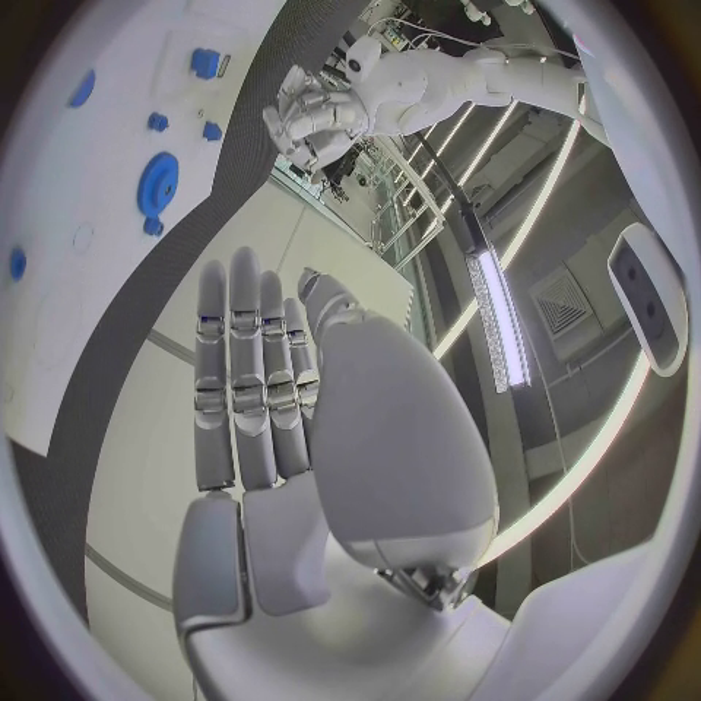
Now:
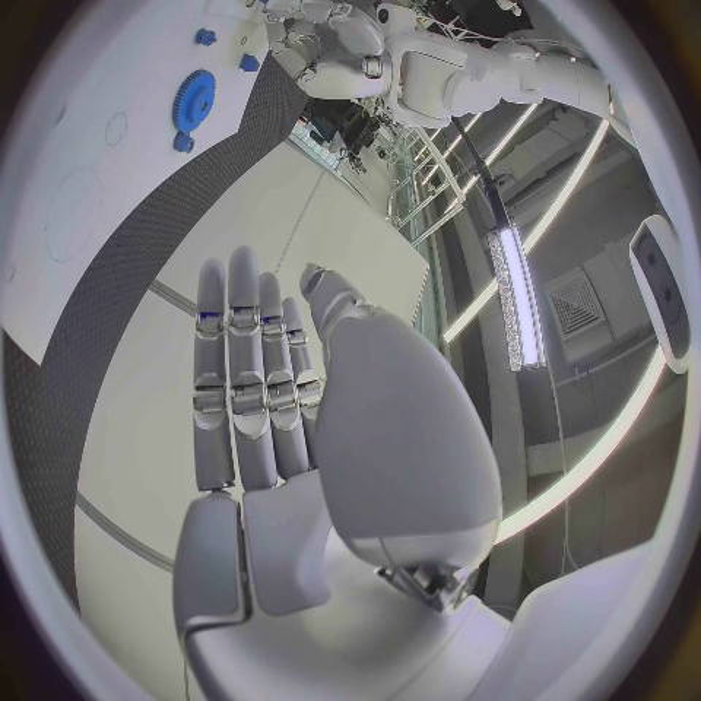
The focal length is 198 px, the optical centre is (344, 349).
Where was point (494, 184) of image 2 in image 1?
[469, 207]
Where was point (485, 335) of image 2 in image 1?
[475, 346]
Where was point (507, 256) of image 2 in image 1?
[486, 277]
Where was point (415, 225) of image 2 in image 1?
[399, 247]
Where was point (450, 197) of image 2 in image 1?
[431, 217]
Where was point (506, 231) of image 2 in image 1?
[483, 254]
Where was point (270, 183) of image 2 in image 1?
[254, 222]
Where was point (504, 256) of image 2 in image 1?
[483, 277]
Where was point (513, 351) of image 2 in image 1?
[497, 372]
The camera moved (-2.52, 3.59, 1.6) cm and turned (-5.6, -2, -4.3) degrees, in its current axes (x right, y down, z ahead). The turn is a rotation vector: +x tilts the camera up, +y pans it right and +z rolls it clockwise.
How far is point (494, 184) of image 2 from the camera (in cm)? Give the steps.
Match in image 1: (469, 207)
Lens distortion: too large to triangulate
Depth by eye: about 46.7 cm
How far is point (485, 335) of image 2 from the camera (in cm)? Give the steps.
Match in image 1: (475, 346)
Lens distortion: too large to triangulate
Depth by eye: about 195.6 cm
